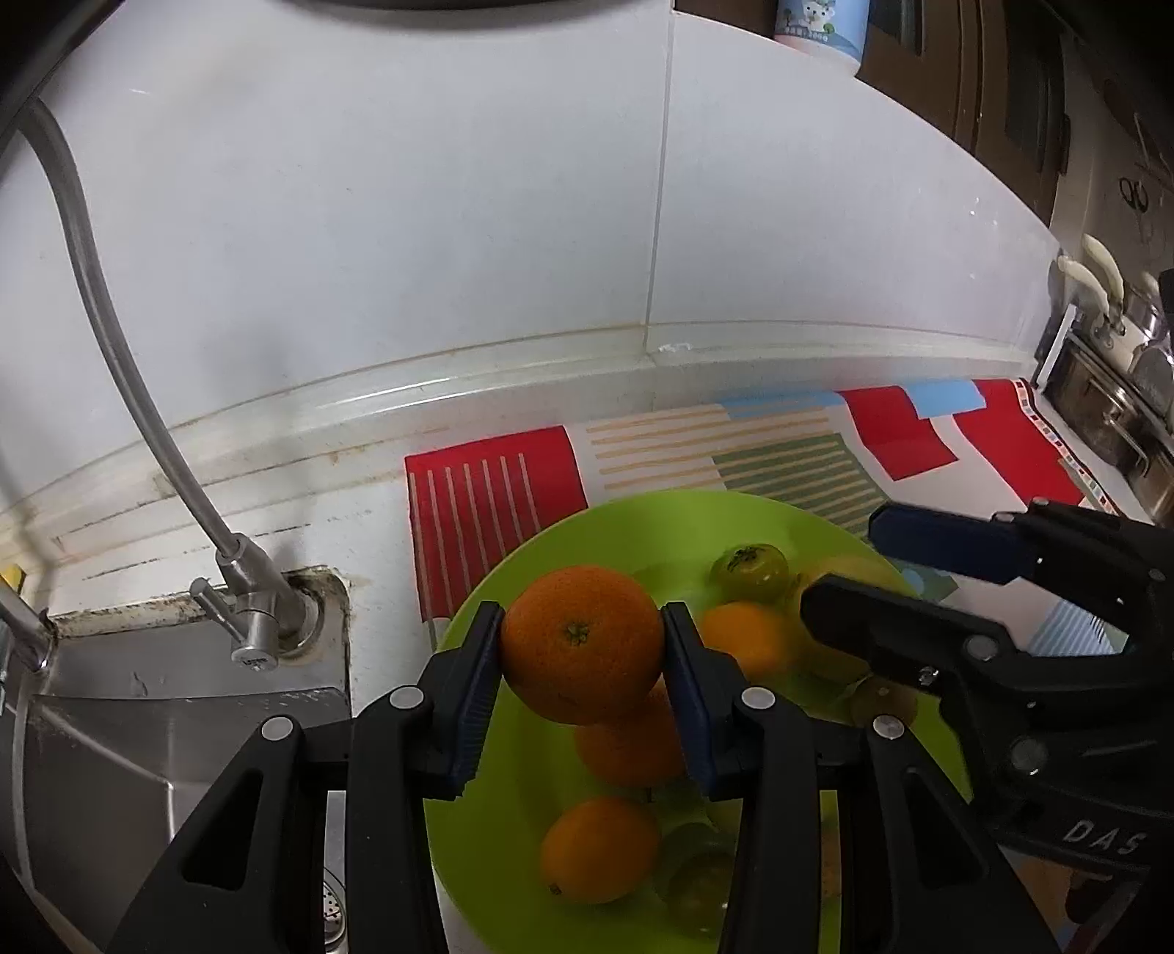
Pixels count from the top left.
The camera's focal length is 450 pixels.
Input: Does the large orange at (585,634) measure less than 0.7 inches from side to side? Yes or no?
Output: no
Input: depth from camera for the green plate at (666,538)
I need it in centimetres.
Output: approx. 19.6 centimetres
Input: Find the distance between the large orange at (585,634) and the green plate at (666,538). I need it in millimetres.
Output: approx. 108 millimetres
